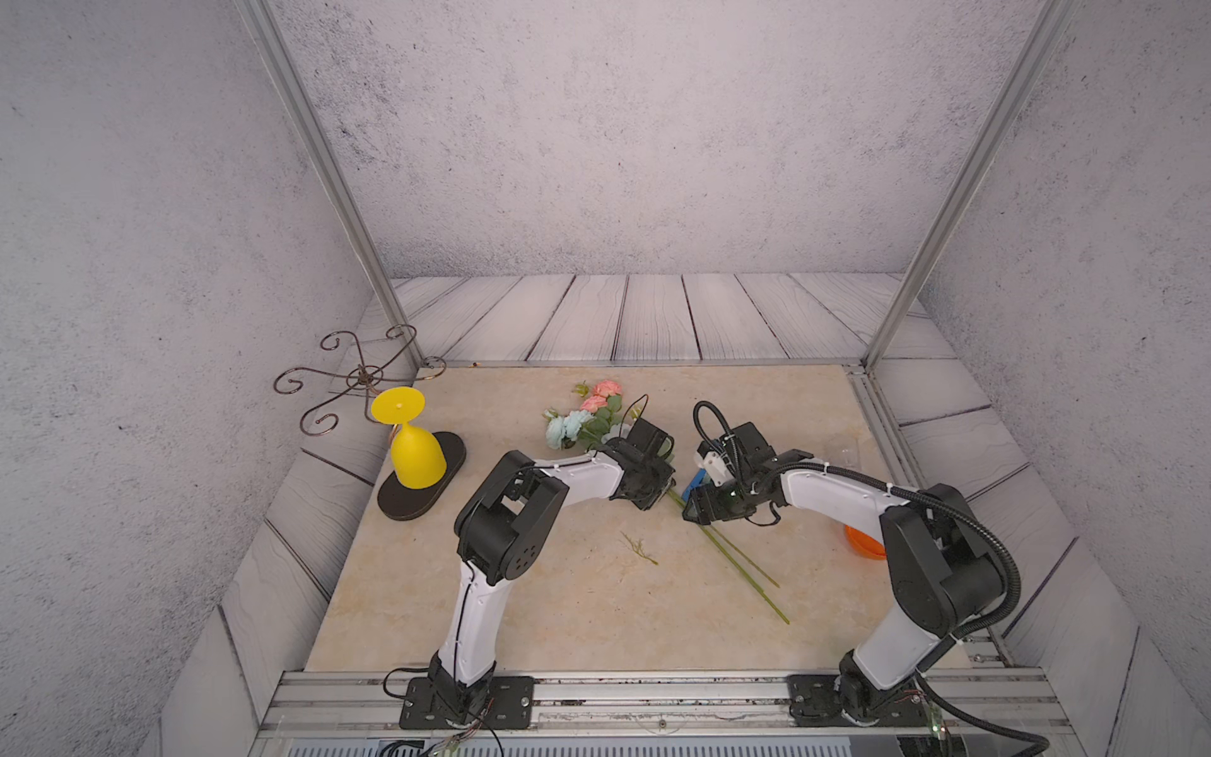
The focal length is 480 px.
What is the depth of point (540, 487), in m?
0.553
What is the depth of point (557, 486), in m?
0.561
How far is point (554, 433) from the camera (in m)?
1.046
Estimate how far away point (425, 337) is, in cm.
120.7
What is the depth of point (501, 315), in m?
1.171
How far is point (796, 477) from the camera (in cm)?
64.4
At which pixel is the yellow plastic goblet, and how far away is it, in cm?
(415, 455), 76.8 cm
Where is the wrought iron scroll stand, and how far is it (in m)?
(361, 376), 0.767 m
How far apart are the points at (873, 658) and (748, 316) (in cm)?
77.2
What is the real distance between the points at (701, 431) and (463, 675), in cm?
52.7
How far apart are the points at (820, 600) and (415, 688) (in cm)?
69.9
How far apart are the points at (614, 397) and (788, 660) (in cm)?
61.6
